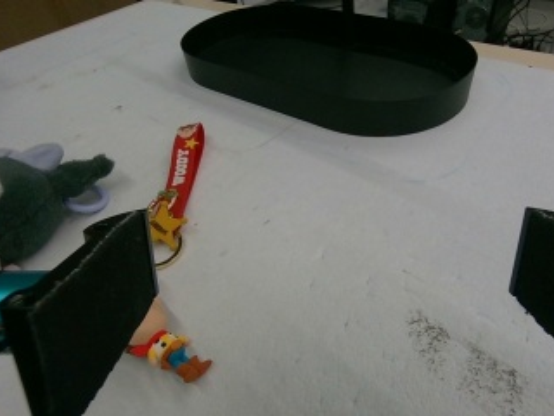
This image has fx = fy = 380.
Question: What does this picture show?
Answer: It shows a white tabletop with a black oval tray, a keychain with a red strap and a small figure, and part of a dark green plush toy, seen between two black gripper jaws.

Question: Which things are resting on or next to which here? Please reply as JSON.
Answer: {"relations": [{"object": "black tray", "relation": "on", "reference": "white table"}, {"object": "red strap", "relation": "on", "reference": "white table"}, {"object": "plush toy", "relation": "next to", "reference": "red strap"}]}

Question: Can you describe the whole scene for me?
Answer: A white, slightly scuffed surface holds an empty black tray with rounded ends at the back. On the left are a dark green plush toy with a light purple ring, a red strap with a yellow star, and a small colorful figure partly hidden by a black gripper jaw. Another black jaw pokes in at the right edge, and some dark specks are scattered on the surface near it.

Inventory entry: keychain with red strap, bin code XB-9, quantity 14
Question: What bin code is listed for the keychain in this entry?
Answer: The bin code listed is XB-9.

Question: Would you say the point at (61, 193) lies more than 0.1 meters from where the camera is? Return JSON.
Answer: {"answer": true}

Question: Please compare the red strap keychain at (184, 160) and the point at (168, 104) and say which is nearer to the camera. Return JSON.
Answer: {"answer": "red strap keychain at (184, 160)"}

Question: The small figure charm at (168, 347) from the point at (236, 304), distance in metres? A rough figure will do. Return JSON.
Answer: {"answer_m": 0.04}

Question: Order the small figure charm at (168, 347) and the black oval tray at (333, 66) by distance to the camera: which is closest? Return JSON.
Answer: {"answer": "small figure charm"}

